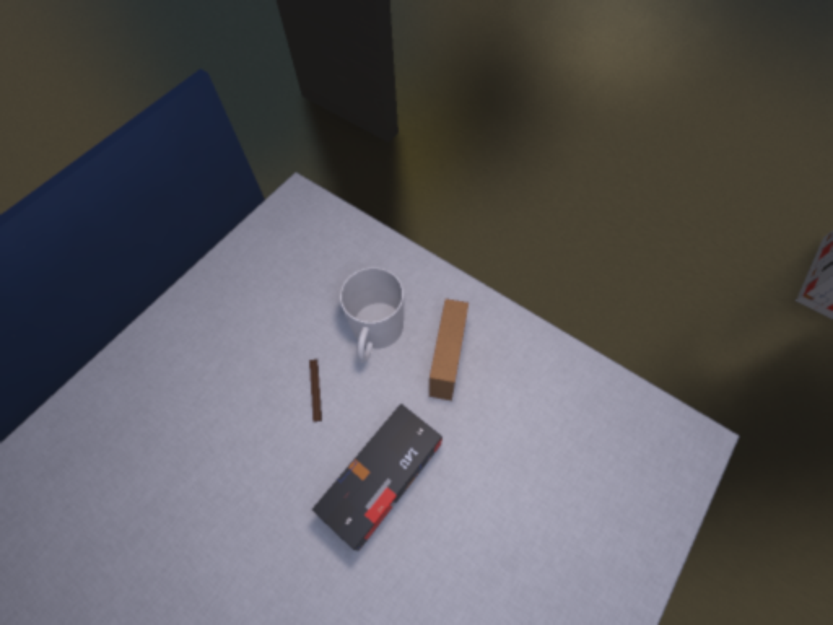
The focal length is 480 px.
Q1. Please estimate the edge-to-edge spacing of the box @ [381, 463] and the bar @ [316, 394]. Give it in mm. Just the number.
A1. 83

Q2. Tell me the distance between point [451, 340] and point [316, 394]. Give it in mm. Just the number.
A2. 217

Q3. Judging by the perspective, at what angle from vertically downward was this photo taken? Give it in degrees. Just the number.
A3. 27

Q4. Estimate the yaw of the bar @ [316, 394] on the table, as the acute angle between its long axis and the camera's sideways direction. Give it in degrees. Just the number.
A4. 81

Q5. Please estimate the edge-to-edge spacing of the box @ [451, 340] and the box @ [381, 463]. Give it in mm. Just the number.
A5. 43

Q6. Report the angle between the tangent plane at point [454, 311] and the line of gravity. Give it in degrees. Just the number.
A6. 90

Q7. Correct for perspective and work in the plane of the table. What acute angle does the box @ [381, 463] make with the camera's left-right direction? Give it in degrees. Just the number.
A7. 51

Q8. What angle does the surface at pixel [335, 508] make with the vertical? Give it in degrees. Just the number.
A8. 90

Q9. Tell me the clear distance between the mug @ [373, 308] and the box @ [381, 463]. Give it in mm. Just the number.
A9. 81

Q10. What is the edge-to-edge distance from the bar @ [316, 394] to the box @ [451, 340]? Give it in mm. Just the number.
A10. 157

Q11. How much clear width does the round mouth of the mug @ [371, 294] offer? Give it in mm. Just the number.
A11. 85

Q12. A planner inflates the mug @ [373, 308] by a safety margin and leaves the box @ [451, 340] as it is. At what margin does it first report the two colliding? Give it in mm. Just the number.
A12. 56

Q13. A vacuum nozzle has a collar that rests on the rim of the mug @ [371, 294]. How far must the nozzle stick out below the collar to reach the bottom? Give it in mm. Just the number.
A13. 99

